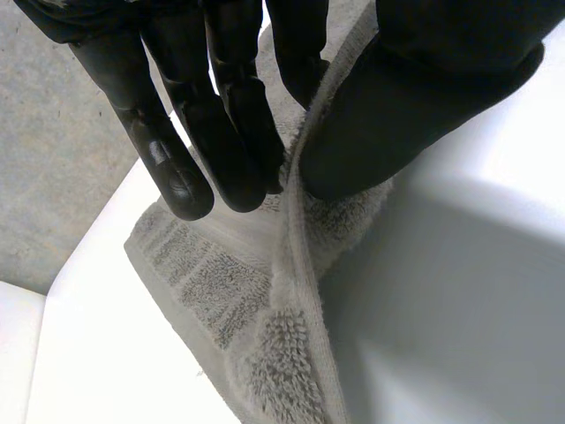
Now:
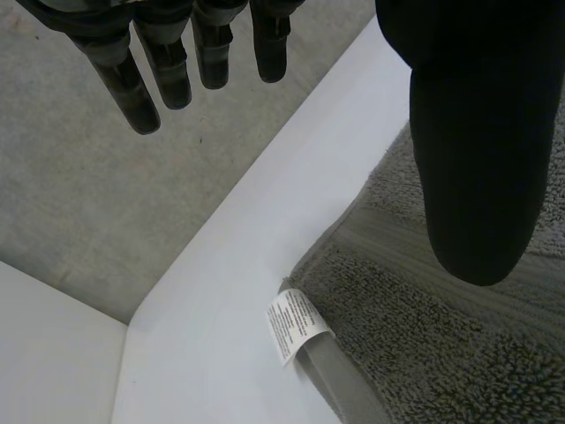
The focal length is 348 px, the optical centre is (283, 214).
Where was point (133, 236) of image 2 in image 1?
[41, 209]
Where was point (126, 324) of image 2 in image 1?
[45, 294]
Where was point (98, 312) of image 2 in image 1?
[12, 285]
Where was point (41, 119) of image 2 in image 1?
out of view
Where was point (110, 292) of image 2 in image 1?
[23, 266]
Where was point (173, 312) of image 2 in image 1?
[86, 273]
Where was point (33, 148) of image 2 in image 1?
out of view
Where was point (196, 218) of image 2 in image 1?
[104, 188]
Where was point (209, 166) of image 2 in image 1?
[112, 137]
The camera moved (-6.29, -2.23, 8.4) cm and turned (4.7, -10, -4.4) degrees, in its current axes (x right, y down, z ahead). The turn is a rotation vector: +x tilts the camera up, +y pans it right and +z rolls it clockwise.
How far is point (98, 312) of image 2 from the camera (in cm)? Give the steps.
In image 1: (12, 285)
Lens distortion: small
With the camera's turn undone = (12, 285) rotated by (-4.7, 10, 4.4) degrees = (90, 289)
Parallax in y = 289 - 312 = -23 px
Pixels from centre = 289 - 214 = 75 px
Depth = (focal length * move down - pixels from centre * move ahead) / parallax = (348 * (-2.23) - 75 * 8.4) / (-23) = (-776.04 - 630) / (-23) = -1406.04 / (-23) = 61.1 cm
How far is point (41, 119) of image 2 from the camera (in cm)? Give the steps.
In image 1: out of view, so can't triangulate
Depth ~ 53.8 cm
